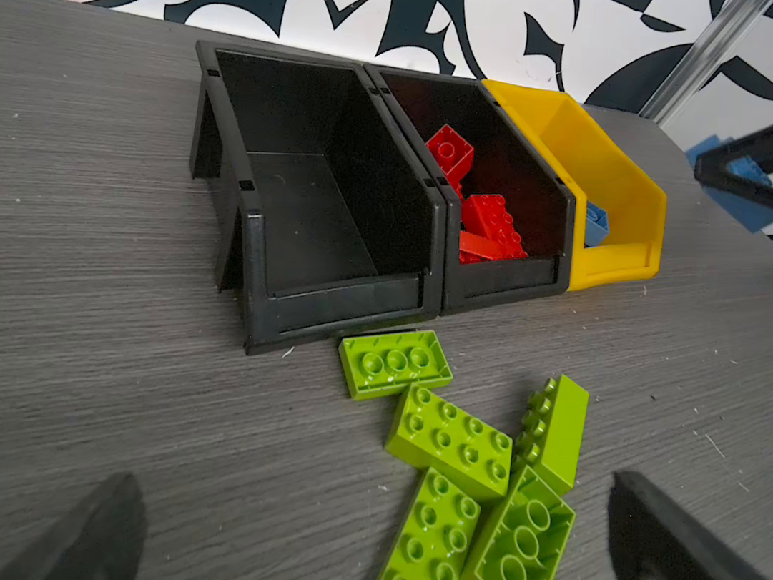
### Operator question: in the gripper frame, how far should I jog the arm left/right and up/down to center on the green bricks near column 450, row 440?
right: 4.6 cm and down: 11.8 cm

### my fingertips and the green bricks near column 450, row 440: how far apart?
around 17.3 cm

